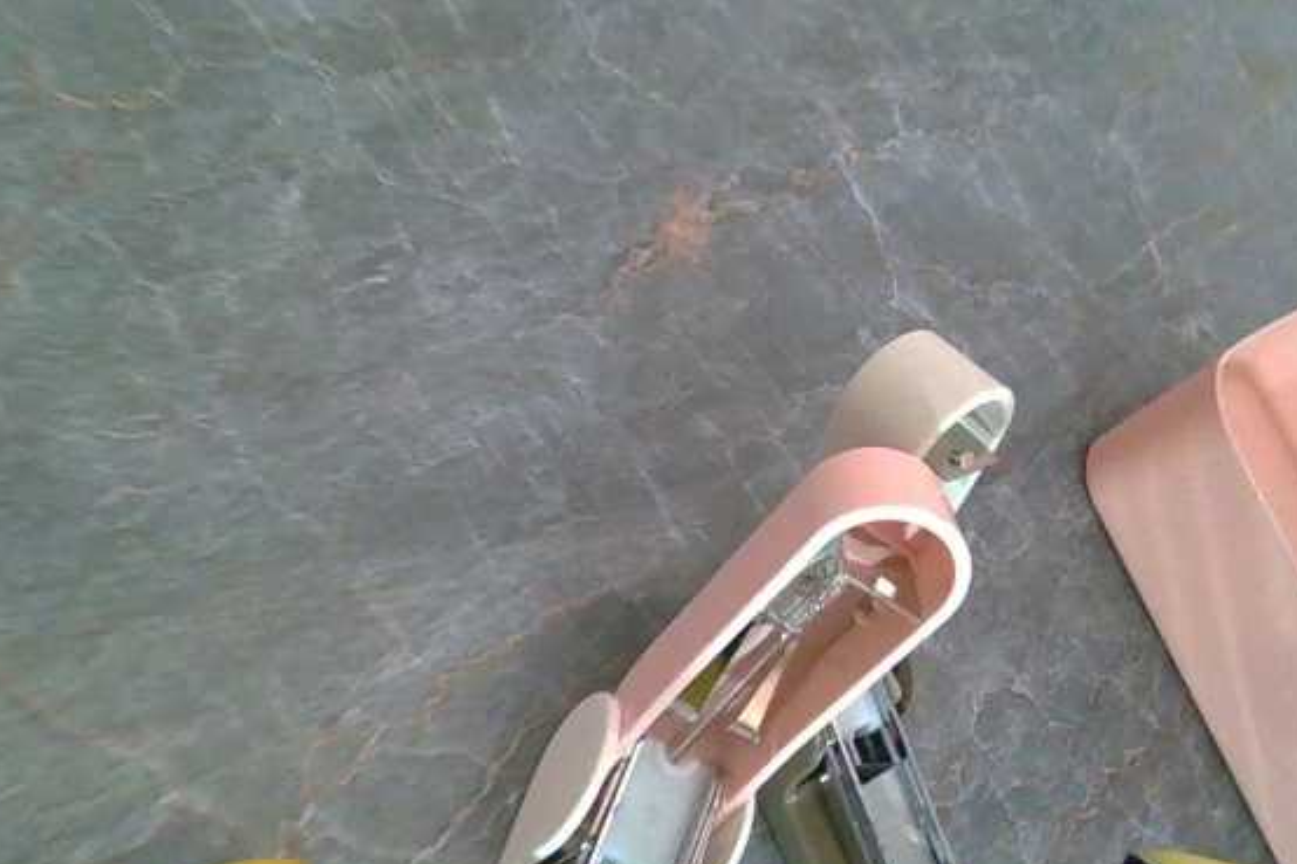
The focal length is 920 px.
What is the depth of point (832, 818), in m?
0.165
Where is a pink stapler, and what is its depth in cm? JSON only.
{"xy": [635, 816], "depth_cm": 13.4}
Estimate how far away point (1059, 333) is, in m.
0.268
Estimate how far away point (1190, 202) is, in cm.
34.2
